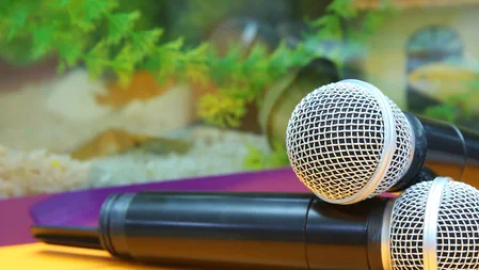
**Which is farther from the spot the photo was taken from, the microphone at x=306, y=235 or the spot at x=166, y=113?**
The spot at x=166, y=113.

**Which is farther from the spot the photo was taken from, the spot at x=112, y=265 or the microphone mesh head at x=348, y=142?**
The spot at x=112, y=265.

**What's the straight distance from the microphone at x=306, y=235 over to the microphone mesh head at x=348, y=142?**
5.6 centimetres.

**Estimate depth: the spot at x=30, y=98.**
63.1 centimetres.

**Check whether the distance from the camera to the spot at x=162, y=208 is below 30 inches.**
Yes.

